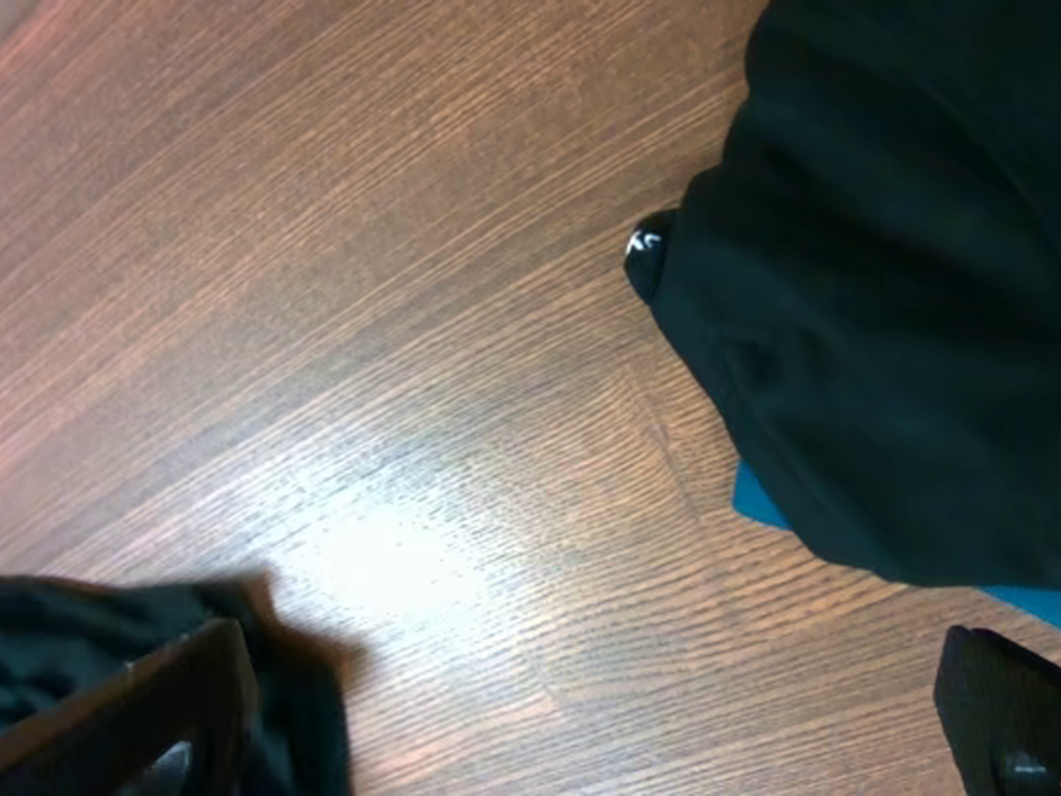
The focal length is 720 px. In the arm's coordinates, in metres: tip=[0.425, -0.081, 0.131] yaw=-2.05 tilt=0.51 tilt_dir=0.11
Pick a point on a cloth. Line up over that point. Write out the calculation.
Cloth: at (20, 640)
Where the gripper would land: (740, 505)
Error right in the picture: about -0.343 m
Error up in the picture: about -0.087 m
Picture right, in the arm's axes = (cos(yaw), sin(yaw)) = (cos(-2.05), sin(-2.05)) = (-0.461, -0.887)
Picture up, in the arm's axes = (-sin(yaw), cos(yaw)) = (0.887, -0.461)
Move = error right * picture right + error up * picture up = -0.343 * (-0.461, -0.887) + (-0.087) * (0.887, -0.461) = (0.081, 0.344) m
New position = tip + move = (0.425, -0.081) + (0.081, 0.344) = (0.506, 0.263) m
Length of the move = sqrt(0.081^2 + 0.344^2) = 0.353 m
Lined up before moving (within 0.02 m)? 0.353 >= 0.02, so no
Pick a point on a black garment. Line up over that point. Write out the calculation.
Black garment: at (982, 288)
Where the gripper would land: (740, 505)
Error right in the picture: about 0.064 m
Error up in the picture: about 0.063 m
Picture right, in the arm's axes = (cos(yaw), sin(yaw)) = (cos(-2.05), sin(-2.05)) = (-0.461, -0.887)
Picture up, in the arm's axes = (-sin(yaw), cos(yaw)) = (0.887, -0.461)
Move = error right * picture right + error up * picture up = 0.064 * (-0.461, -0.887) + 0.063 * (0.887, -0.461) = (0.026, -0.086) m
New position = tip + move = (0.425, -0.081) + (0.026, -0.086) = (0.451, -0.167) m
Length of the move = sqrt(0.026^2 + (-0.086)^2) = 0.090 m
Lined up before moving (within 0.02 m)? 0.090 >= 0.02, so no
